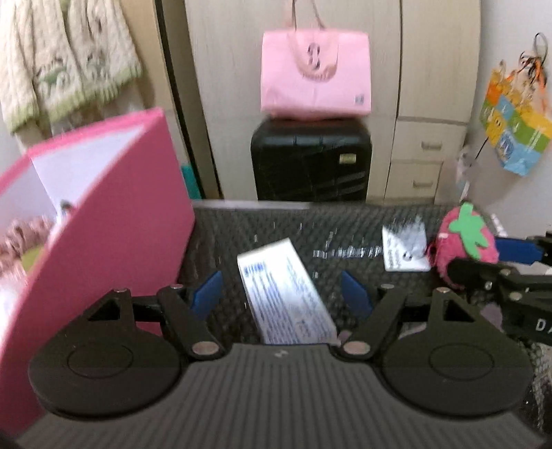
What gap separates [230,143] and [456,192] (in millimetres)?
923

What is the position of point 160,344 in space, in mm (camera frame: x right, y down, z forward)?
(-32, 36, 58)

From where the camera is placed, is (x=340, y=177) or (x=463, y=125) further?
(x=463, y=125)

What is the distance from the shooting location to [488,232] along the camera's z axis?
142 millimetres

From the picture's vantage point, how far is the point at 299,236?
22.0 centimetres

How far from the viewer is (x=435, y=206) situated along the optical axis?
0.220 metres

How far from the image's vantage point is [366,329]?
0.223ft

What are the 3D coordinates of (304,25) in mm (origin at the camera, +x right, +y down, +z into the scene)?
(80, -583, 642)

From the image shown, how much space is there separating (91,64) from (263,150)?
693 mm

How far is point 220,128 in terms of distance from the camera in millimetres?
902

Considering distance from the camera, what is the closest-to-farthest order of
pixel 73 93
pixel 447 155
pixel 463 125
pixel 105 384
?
1. pixel 105 384
2. pixel 73 93
3. pixel 463 125
4. pixel 447 155

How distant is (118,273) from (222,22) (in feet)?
2.745

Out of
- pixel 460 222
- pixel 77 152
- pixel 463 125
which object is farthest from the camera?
pixel 463 125

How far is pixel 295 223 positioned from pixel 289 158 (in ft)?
1.684

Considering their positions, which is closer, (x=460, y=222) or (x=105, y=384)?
(x=105, y=384)

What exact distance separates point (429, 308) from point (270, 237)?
0.157 metres

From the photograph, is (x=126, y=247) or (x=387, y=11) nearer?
(x=126, y=247)

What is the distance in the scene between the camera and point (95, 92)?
64.1cm

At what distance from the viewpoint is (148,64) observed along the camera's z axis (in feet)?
2.687

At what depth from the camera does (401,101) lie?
783 mm

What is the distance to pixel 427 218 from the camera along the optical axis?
210 mm

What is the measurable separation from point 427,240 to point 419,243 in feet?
0.034

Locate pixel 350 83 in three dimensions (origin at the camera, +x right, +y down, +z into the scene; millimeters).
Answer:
(199, -364, 637)
